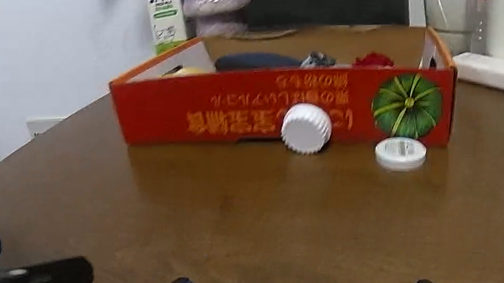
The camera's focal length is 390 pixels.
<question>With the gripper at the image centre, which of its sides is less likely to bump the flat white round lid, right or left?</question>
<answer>left</answer>
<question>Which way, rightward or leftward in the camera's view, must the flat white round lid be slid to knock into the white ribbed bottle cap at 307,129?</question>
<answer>leftward</answer>
